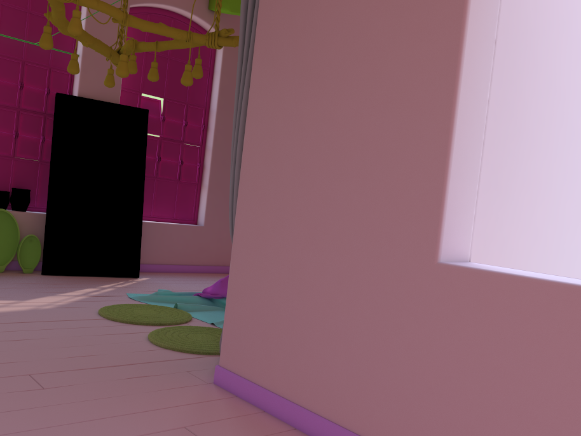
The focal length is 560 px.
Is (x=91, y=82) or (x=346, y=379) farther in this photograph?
(x=91, y=82)

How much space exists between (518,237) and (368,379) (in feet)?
3.52

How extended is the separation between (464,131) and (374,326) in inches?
36.0

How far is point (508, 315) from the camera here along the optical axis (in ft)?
6.60

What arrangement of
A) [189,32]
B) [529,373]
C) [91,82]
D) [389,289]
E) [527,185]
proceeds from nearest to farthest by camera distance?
[529,373] → [389,289] → [527,185] → [189,32] → [91,82]

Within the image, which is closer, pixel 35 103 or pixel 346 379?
pixel 346 379

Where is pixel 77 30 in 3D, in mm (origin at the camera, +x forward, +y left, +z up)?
(3962, 1489, 1307)

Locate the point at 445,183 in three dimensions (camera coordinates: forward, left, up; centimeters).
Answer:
(226, -62, 14)

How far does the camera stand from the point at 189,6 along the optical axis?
8.01m

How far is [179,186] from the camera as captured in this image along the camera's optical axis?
8.38m

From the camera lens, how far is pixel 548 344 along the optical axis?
6.23ft

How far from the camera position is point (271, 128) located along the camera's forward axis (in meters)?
3.13

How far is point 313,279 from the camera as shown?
2.78m

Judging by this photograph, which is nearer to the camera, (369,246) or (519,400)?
(519,400)

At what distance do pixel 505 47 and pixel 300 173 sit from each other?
1.14 meters

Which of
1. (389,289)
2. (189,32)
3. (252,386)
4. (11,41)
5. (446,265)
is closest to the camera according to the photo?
(446,265)

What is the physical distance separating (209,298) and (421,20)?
4.08 meters

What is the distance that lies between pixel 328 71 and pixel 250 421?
1786mm

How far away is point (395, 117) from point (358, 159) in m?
0.27

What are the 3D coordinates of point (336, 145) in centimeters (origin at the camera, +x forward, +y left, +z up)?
(273, -22, 35)

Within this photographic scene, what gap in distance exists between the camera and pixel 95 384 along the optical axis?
3088mm

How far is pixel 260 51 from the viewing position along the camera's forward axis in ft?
10.7

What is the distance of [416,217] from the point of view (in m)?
2.35
